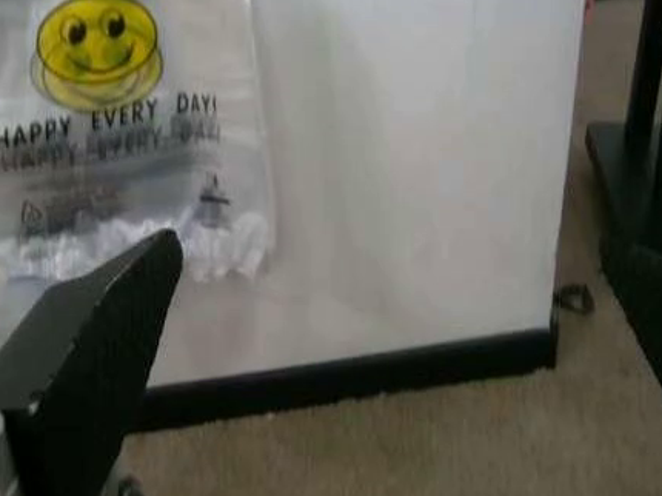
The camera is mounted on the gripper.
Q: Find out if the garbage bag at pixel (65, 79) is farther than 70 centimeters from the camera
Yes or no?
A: no
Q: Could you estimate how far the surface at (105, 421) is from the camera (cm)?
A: 8.7
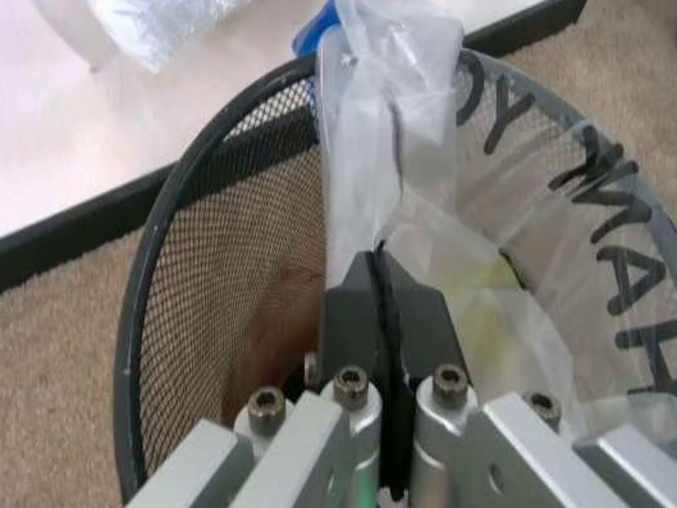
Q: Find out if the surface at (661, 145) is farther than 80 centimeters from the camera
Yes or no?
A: no
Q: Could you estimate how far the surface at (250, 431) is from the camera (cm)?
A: 8.9
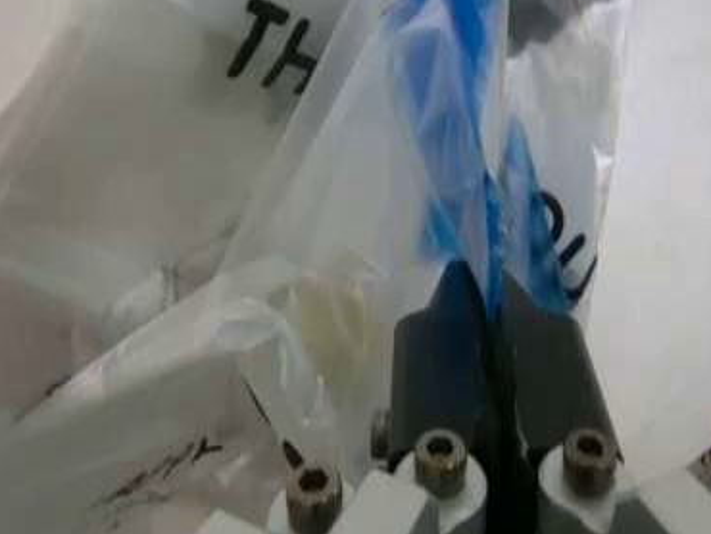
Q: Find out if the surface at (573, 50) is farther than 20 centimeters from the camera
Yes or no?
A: yes
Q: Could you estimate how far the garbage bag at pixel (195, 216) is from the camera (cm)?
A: 28.6
